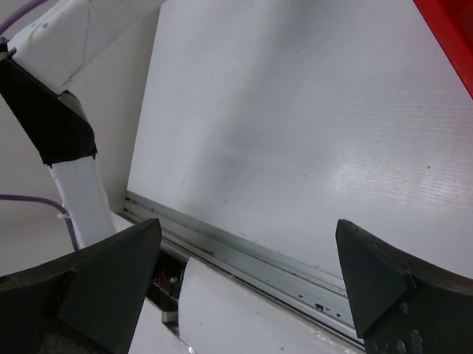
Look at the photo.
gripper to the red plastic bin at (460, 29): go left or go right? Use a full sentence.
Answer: The lateral correction needed for the red plastic bin at (460, 29) is to the right.
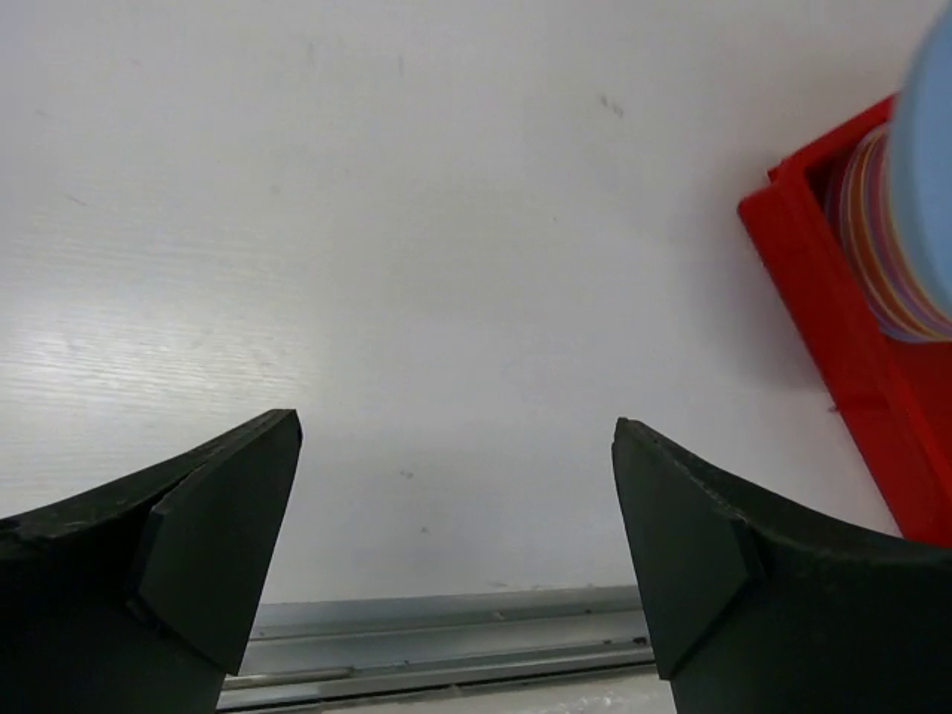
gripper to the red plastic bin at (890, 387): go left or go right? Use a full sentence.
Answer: The lateral correction needed for the red plastic bin at (890, 387) is to the right.
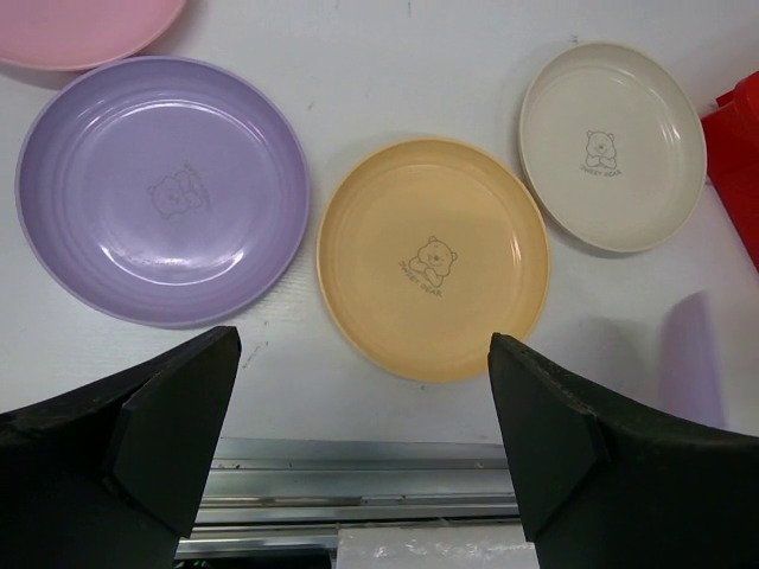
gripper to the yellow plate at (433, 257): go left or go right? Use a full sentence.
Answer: The lateral correction needed for the yellow plate at (433, 257) is to the right.
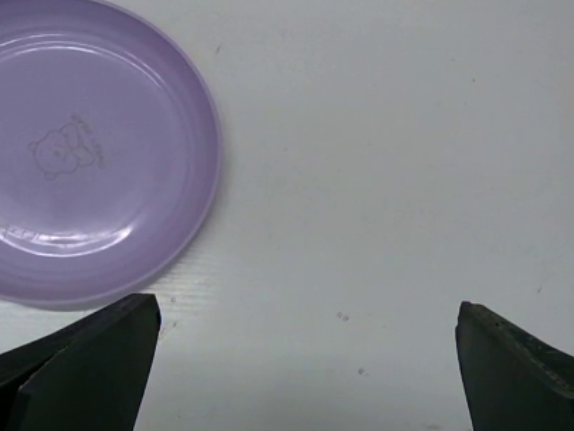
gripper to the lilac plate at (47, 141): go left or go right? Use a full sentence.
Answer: The lateral correction needed for the lilac plate at (47, 141) is to the left.
